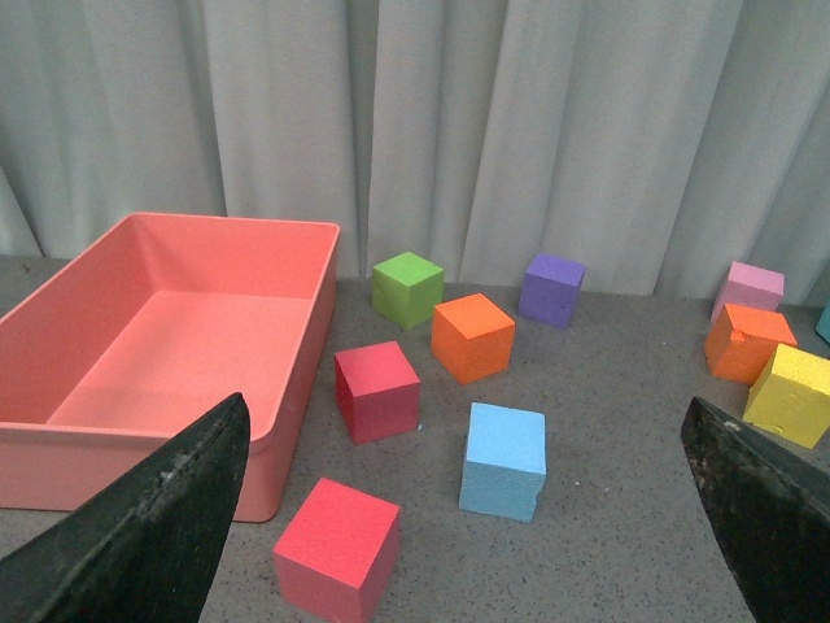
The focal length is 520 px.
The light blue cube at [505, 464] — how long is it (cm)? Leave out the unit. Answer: 8.0
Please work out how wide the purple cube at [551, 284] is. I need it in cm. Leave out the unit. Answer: 6.6
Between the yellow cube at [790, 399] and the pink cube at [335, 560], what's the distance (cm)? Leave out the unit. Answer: 43.6
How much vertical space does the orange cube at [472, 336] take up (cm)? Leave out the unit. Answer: 6.2
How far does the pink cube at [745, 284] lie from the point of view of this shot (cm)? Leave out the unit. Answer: 61.1
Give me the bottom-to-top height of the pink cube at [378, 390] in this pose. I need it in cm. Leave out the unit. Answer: 6.2
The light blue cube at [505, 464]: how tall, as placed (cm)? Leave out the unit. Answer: 6.1
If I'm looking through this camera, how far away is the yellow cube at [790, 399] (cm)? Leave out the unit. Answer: 47.6
